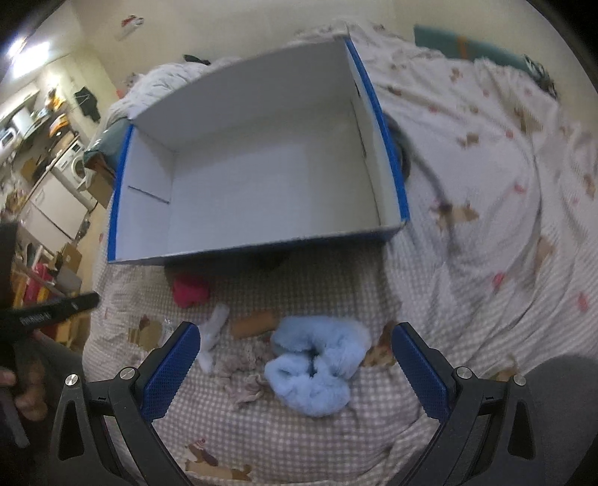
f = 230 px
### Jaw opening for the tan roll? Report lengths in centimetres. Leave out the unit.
2.5

